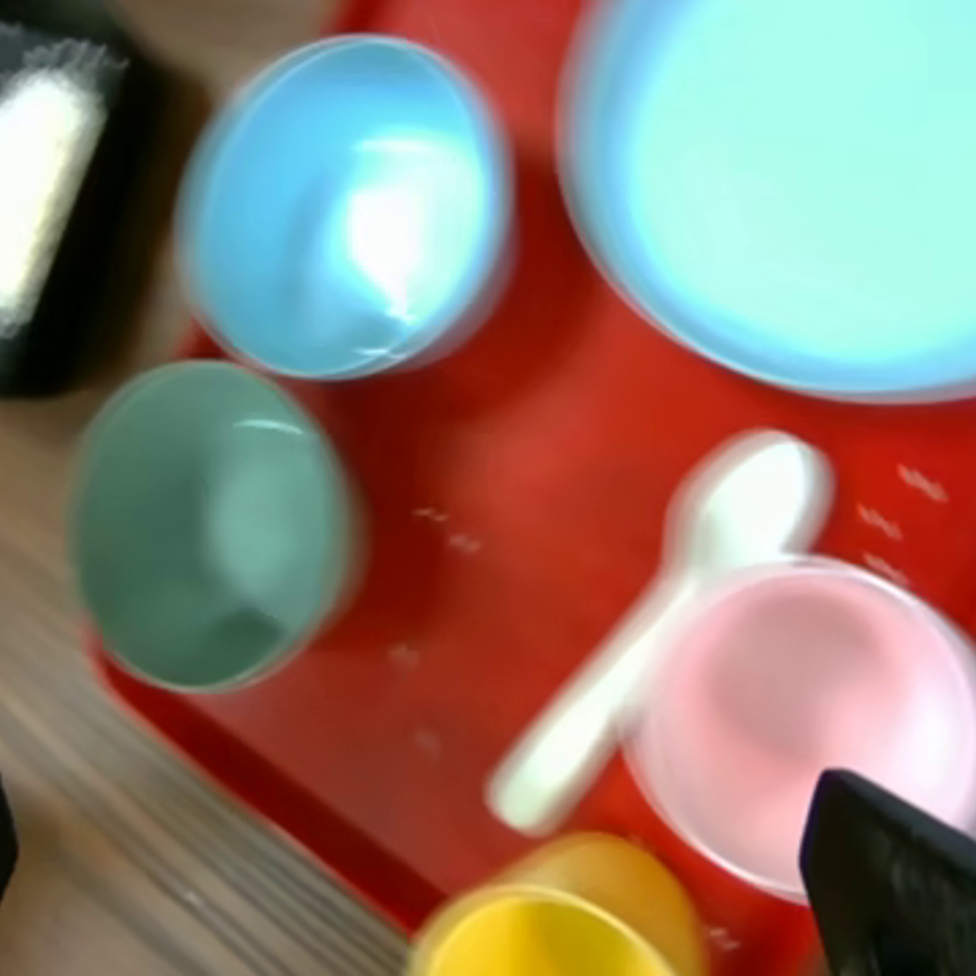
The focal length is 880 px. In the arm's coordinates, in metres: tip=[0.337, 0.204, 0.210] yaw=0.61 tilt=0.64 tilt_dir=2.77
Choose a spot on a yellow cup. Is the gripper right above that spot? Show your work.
Yellow cup: at (584, 879)
Spot straight below the gripper: (642, 646)
Error right in the image ≈ -0.010 m
Error up in the image ≈ -0.059 m
Image right, in the arm's axes = (cos(yaw), sin(yaw)) = (cos(0.61), sin(0.61)) = (0.820, 0.573)
Image up, in the arm's axes = (-sin(yaw), cos(yaw)) = (-0.573, 0.820)
Move = error right × image right + error up × image up = -0.010 × (0.820, 0.573) + (-0.059) × (-0.573, 0.820) = (0.026, -0.054) m
Target = tip + move = (0.337, 0.204) + (0.026, -0.054) = (0.363, 0.150) m
Distance to move = √(0.026² + (-0.054)²) = 0.060 m
Lined up (within 0.02 m)? 0.060 ≥ 0.02, so no
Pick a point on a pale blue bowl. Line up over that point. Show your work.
Pale blue bowl: at (342, 199)
Spot straight below the gripper: (642, 646)
Error right in the image ≈ -0.113 m
Error up in the image ≈ 0.169 m
Image right, in the arm's axes = (cos(yaw), sin(yaw)) = (cos(0.61), sin(0.61)) = (0.820, 0.573)
Image up, in the arm's axes = (-sin(yaw), cos(yaw)) = (-0.573, 0.820)
Move = error right × image right + error up × image up = -0.113 × (0.820, 0.573) + 0.169 × (-0.573, 0.820) = (-0.189, 0.074) m
Target = tip + move = (0.337, 0.204) + (-0.189, 0.074) = (0.148, 0.278) m
Distance to move = √((-0.189)² + 0.074²) = 0.203 m
Lined up to begin with (within 0.02 m)? 0.203 ≥ 0.02, so no
